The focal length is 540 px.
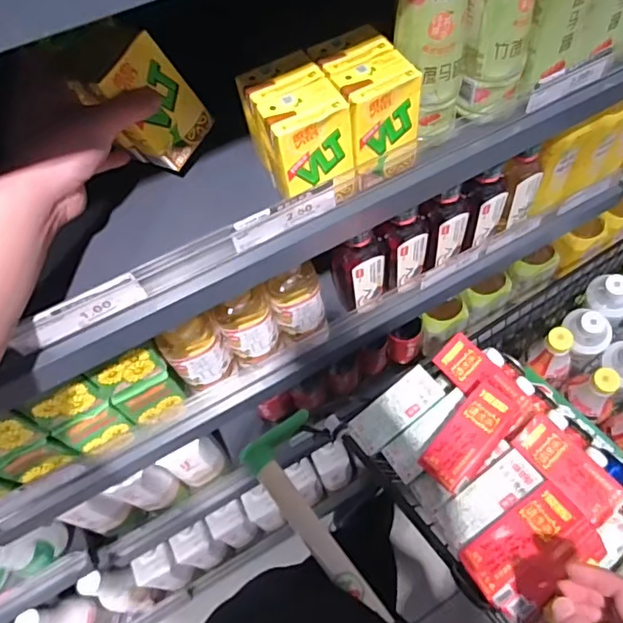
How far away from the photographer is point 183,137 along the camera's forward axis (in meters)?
0.497

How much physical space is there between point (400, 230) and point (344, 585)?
387 millimetres

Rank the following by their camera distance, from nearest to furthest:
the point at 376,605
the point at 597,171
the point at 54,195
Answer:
the point at 54,195 → the point at 376,605 → the point at 597,171

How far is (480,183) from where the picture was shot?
64.7cm

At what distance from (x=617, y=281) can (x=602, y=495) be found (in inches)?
16.98

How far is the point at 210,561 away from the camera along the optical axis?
46.50 inches

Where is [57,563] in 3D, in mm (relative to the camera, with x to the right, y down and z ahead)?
(-380, 378, 880)

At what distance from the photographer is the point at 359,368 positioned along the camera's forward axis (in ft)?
3.203

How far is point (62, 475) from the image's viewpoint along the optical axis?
0.671 meters

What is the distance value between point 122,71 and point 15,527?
0.542m

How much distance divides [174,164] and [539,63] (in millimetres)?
361

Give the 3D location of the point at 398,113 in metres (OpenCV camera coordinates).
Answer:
(0.075, -0.169, 0.443)

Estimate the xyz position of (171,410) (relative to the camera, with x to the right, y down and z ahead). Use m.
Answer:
(-0.167, 0.117, 0.675)

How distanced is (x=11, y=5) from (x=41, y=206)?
170mm

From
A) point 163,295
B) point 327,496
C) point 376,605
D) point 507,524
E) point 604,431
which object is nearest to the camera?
point 163,295

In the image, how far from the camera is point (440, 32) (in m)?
0.411

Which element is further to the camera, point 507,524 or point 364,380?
point 364,380

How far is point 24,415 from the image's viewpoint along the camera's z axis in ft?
1.837

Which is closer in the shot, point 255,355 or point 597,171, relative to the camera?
point 255,355

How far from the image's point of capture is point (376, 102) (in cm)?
41.8

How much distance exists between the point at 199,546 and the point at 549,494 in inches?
30.76

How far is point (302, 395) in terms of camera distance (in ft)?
3.049

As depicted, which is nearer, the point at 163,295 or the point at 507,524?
the point at 163,295
